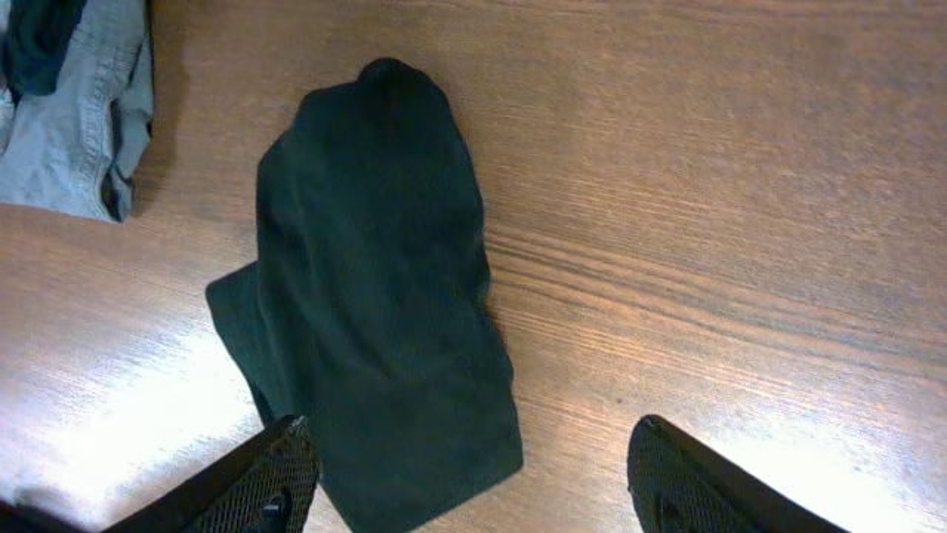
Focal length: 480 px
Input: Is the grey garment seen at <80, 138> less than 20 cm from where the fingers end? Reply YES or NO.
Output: NO
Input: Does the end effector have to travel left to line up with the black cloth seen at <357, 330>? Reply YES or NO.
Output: YES
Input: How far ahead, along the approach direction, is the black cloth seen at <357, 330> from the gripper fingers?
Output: 0.160 m
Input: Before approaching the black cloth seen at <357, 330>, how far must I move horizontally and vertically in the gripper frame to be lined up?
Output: 0.064 m to the left, then 0.076 m down
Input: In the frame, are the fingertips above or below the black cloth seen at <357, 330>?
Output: below
